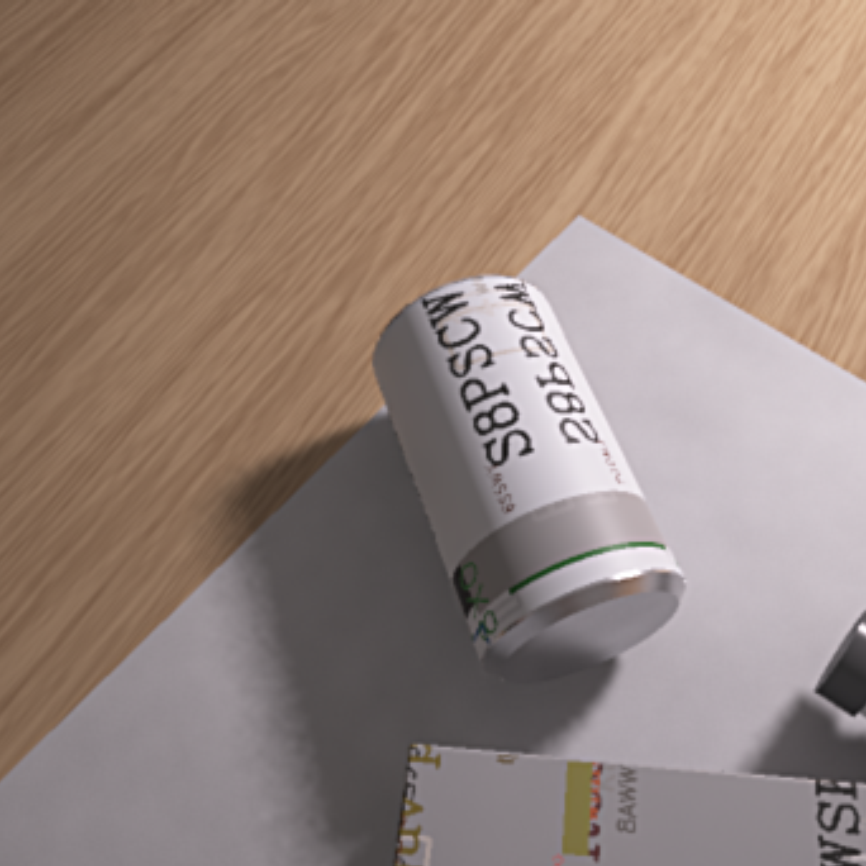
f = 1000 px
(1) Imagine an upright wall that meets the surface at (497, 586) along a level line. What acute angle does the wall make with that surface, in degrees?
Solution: 44
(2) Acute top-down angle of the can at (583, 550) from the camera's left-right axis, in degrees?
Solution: 72
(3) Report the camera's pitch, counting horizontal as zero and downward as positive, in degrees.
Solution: 59
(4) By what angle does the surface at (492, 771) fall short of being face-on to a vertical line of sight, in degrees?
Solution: 0
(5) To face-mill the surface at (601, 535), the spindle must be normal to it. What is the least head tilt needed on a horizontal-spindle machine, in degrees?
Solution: 75
